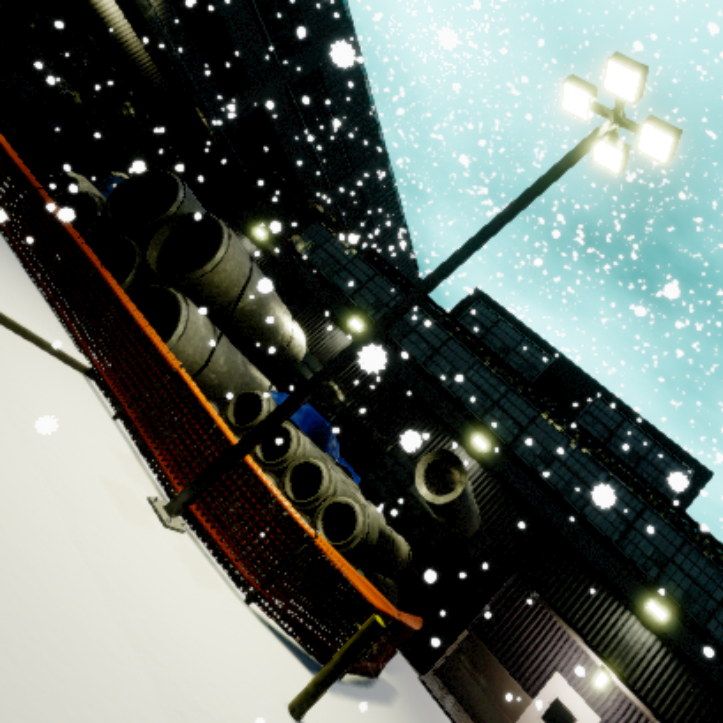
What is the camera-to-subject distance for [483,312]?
22434mm

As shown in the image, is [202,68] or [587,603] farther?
[202,68]

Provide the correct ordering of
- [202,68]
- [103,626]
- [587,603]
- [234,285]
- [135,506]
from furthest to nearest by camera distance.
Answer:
[202,68]
[587,603]
[234,285]
[135,506]
[103,626]

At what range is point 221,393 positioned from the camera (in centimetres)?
1450

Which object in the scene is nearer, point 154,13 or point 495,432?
point 495,432

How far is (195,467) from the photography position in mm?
9082

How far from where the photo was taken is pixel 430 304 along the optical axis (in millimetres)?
19472

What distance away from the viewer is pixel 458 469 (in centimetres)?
1180

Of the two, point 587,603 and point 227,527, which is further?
point 587,603

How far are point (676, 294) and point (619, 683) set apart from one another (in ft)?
46.8

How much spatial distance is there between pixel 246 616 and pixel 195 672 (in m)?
2.30

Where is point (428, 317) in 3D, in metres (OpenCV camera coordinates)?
(2.44, -1.63, 19.50)

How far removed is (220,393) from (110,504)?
7.28 m

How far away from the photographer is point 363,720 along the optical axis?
9.02 metres

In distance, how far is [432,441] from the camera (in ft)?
57.6

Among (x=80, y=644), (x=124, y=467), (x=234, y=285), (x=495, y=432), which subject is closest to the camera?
(x=80, y=644)

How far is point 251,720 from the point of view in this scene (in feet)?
20.3

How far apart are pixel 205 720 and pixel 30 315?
6850 millimetres

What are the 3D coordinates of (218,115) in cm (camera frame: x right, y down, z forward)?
(-598, -1063, 2419)

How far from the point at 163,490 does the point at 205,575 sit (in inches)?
68.1

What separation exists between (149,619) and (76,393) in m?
4.40

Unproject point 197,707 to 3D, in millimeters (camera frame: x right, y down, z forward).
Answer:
(-1365, 2975, 5622)

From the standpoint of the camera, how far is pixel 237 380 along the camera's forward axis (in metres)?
14.8
